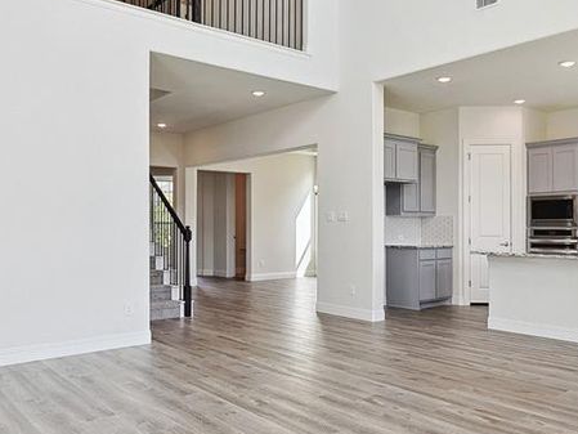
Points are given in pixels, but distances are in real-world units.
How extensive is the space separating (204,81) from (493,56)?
336 cm

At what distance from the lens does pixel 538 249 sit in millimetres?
7915

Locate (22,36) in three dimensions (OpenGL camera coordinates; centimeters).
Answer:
(-228, 155, -478)

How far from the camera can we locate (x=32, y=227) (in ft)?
15.8

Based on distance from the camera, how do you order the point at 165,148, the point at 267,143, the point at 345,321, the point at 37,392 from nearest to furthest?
the point at 37,392 → the point at 345,321 → the point at 267,143 → the point at 165,148

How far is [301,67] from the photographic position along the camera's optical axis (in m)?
6.79

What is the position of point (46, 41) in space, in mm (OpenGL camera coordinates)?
(-2135, 1551, -4914)

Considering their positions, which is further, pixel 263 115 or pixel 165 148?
pixel 165 148

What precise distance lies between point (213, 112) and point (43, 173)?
398 centimetres

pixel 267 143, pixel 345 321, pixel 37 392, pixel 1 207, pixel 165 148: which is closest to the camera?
pixel 37 392

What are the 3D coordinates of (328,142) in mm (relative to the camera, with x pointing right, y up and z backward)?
(550, 1003, -7273)

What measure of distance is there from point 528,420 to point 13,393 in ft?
11.2

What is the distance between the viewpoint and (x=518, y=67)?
233 inches

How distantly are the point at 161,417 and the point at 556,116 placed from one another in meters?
7.57

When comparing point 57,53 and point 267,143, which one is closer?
point 57,53

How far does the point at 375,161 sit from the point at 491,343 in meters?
2.55

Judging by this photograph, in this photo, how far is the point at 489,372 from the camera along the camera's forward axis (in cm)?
424

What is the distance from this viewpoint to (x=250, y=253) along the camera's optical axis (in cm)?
1195

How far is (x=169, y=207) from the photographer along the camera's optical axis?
275 inches

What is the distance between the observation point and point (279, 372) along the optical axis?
4282 millimetres

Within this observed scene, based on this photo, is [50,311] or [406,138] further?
[406,138]

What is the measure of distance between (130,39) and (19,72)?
111 cm

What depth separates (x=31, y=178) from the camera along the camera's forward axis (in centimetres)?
480
